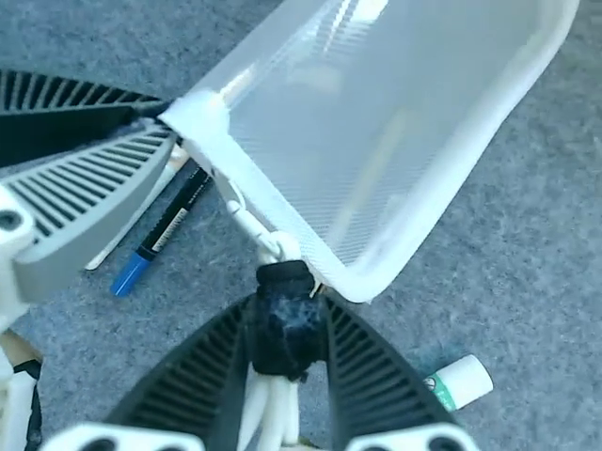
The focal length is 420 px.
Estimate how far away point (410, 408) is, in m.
0.084
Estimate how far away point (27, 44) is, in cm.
25.8
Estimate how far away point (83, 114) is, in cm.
13.2
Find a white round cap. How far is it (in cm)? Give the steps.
Position in the image: (467, 380)
Edge pixels: (447, 390), (484, 369)
Span in the image = √((484 − 447)² + (390 − 369)²) = 43 px
True span ≈ 2.2 cm
Distance from the camera = focal length × true span / span in the image = 420 × 2.2 / 43 = 21.5 cm
